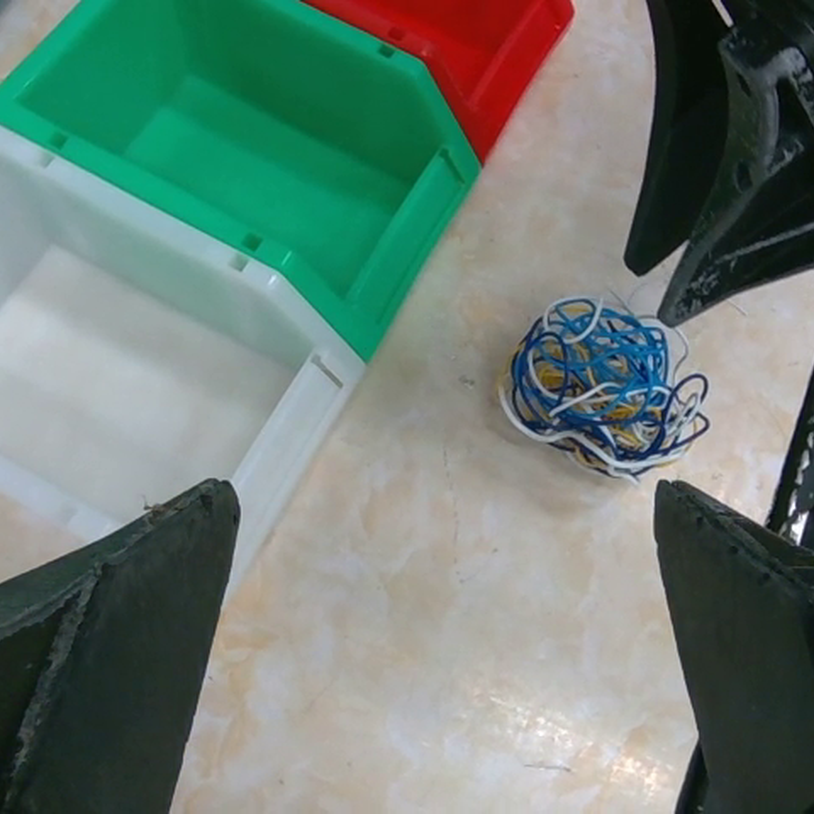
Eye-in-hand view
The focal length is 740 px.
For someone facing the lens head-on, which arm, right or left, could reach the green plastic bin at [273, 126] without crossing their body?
right
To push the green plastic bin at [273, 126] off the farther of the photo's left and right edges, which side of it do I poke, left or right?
left
